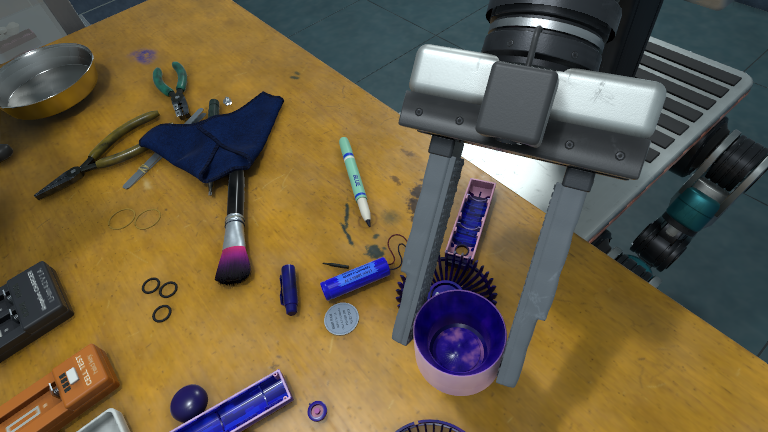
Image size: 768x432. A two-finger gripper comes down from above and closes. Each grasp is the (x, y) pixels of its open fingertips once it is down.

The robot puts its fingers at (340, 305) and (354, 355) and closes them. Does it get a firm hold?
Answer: No

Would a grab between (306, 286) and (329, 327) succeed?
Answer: No

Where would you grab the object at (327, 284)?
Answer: [[350, 267], [364, 299]]

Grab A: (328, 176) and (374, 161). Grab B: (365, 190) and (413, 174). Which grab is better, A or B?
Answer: A

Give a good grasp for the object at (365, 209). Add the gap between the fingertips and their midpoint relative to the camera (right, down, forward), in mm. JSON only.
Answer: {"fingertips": [[341, 186], [370, 178]], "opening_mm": 34, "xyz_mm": [-31, -38, 520]}

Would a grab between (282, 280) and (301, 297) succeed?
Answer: No

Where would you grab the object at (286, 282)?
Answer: [[274, 296], [309, 288]]

